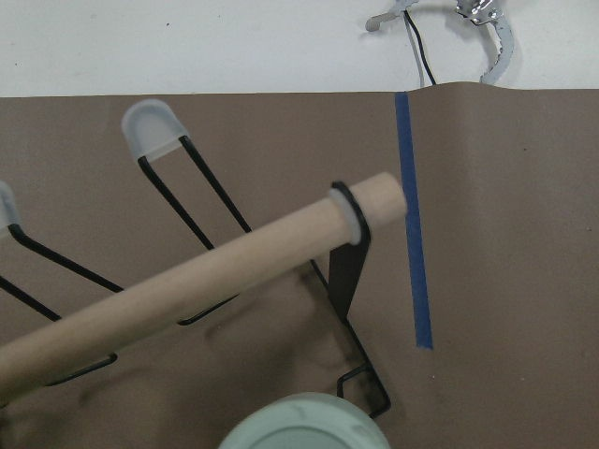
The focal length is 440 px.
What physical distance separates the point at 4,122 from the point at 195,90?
19.3cm

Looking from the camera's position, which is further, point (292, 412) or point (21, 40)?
point (21, 40)

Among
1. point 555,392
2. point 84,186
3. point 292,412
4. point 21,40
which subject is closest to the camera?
point 292,412

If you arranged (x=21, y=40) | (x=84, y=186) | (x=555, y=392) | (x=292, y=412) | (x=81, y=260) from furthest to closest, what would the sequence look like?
1. (x=21, y=40)
2. (x=84, y=186)
3. (x=81, y=260)
4. (x=555, y=392)
5. (x=292, y=412)

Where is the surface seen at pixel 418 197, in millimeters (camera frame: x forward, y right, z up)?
(314, 86, 21)

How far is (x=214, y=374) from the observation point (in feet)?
0.897

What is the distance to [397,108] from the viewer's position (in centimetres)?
34.0

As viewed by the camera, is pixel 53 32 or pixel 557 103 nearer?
pixel 557 103

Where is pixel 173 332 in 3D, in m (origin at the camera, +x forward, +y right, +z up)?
(0.282, -0.082, -0.068)

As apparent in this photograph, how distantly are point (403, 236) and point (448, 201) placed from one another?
43 millimetres

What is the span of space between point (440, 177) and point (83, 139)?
0.273 metres

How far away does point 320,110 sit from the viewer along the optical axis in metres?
0.342

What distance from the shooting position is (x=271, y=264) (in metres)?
0.116

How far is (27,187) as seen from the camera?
32.5 cm

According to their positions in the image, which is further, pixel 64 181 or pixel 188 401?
pixel 64 181

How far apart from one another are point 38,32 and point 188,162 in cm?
34.4

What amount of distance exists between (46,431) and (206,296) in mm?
226

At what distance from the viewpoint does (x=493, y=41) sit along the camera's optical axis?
0.492 meters

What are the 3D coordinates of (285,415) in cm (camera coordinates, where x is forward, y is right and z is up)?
(15.5, -0.5, -6.7)

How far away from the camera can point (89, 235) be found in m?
0.311

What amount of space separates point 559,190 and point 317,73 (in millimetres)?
281

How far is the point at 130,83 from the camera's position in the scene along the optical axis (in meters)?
0.486

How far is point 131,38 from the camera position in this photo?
50.7 centimetres
